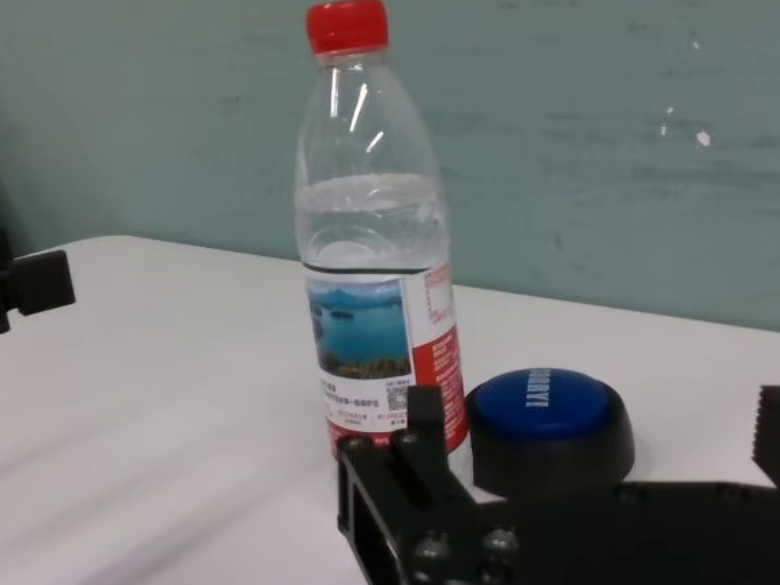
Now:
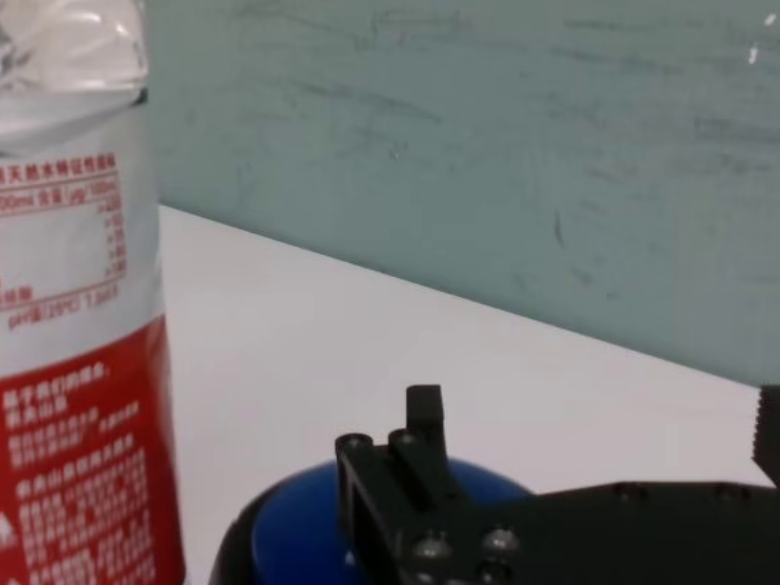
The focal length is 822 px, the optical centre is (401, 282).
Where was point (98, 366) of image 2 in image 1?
[449, 335]
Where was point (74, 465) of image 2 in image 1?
[446, 371]
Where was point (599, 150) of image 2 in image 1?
[577, 189]
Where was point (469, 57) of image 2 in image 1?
[485, 136]
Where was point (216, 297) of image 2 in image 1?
hidden
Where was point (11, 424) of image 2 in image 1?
[433, 357]
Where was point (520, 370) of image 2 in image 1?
[549, 329]
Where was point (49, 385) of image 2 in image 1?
[440, 343]
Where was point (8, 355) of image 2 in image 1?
[432, 333]
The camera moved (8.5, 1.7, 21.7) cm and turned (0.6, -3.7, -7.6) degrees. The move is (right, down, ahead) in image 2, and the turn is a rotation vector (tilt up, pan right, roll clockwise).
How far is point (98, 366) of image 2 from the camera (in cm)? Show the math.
In image 1: (449, 335)
Lens distortion: small
Without the rotation = (449, 335) rotated by (-0.6, 3.7, 7.6) degrees = (494, 353)
Disparity in x = 494 − 98 = 396 px
Pixels from centre = 494 − 401 = 93 px
Depth = (focal length × move right − pixels from centre × move ahead) / disparity = (822 × 8.5 − 93 × 21.7) / 396 = (6987 − 2018.1) / 396 = 4968.9 / 396 = 12.5 cm
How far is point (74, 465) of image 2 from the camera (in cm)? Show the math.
In image 1: (446, 371)
Lens distortion: small
Without the rotation = (446, 371) rotated by (-0.6, 3.7, 7.6) degrees = (487, 389)
Disparity in x = 487 − 74 = 413 px
Pixels from centre = 487 − 401 = 86 px
Depth = (focal length × move right − pixels from centre × move ahead) / disparity = (822 × 8.5 − 86 × 21.7) / 413 = (6987 − 1866.2) / 413 = 5120.8 / 413 = 12.4 cm
